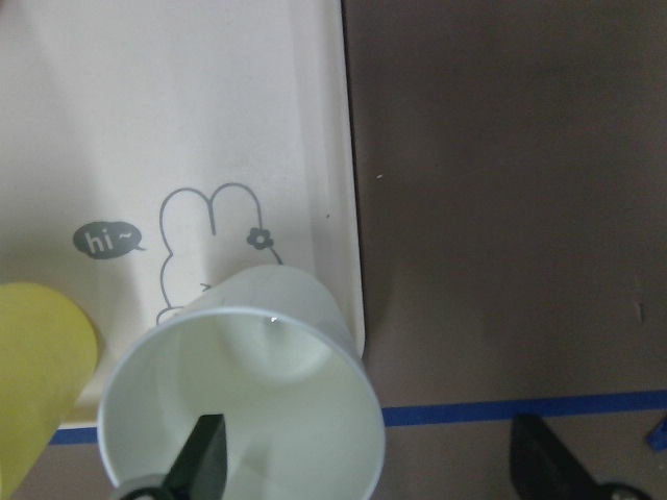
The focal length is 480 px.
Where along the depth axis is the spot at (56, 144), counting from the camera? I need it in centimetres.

19.1

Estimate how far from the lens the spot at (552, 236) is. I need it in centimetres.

20.4

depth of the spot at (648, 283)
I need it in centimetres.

20.9

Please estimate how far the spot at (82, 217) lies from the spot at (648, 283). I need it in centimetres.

24.1

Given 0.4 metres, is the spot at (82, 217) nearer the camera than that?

Yes.

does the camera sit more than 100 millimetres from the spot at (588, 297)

Yes.

